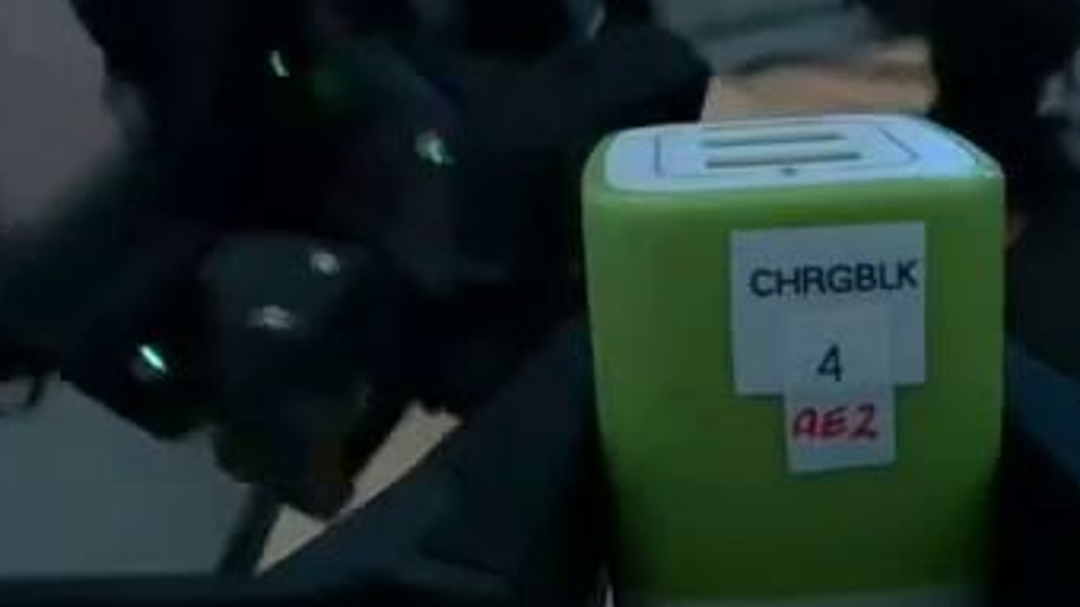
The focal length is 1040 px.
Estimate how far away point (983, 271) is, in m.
0.076
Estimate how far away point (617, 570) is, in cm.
8.3
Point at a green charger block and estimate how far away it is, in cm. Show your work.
Location: (792, 236)
Edges: (598, 402), (1000, 378)
Size in the image = sqrt((1000 - 598)^2 + (402 - 378)^2) = 403 px
Physical size ≈ 3.0 cm
Distance from the camera = focal length * physical size / size in the image = 1040 * 3.0 / 403 = 7.7 cm
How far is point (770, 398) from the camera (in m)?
0.077
